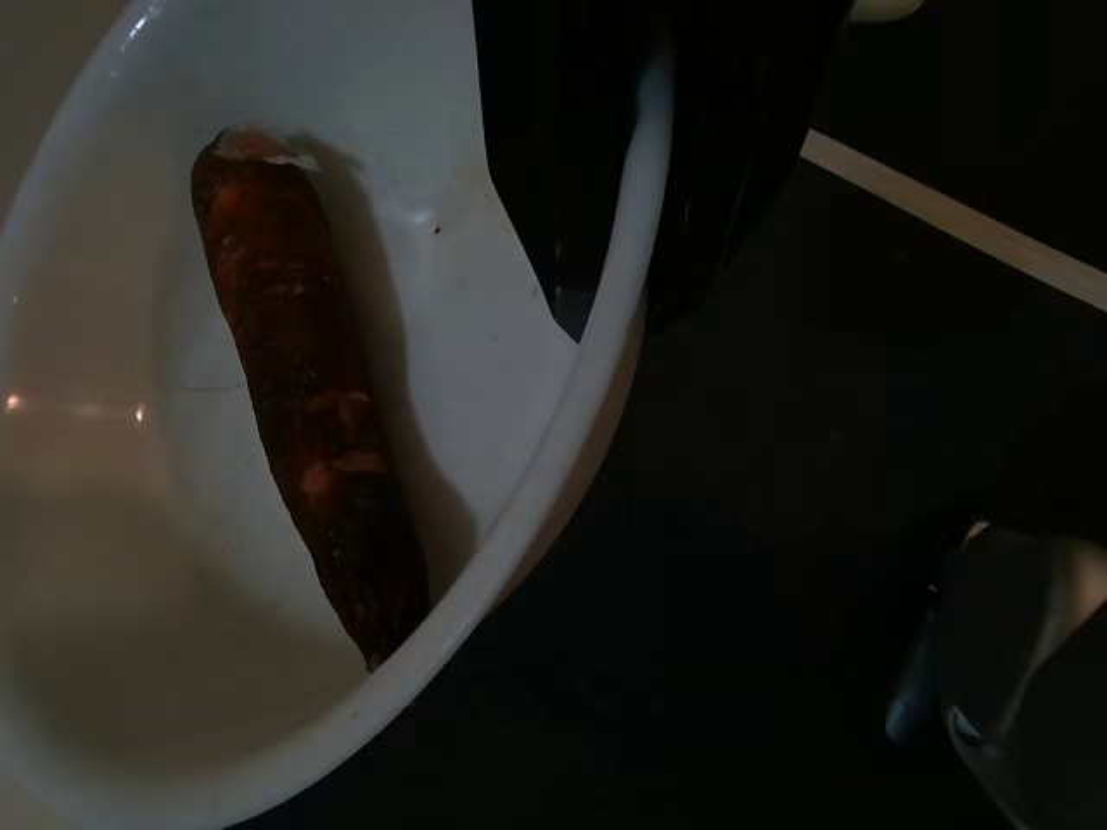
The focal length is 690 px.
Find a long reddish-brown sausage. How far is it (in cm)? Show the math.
Pixel: (313, 417)
Endpoints: (255, 413), (370, 379)
Apparent size = √((370 − 255)² + (413 − 379)²) = 120 px
Real size ≈ 2.1 cm
Depth = focal length × real size / apparent size = 690 × 2.1 / 120 = 12.1 cm
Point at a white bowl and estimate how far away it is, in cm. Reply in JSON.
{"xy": [106, 571], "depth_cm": 14.8}
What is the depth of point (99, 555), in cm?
15.1
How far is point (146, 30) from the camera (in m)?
0.154
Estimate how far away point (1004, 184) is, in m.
0.421
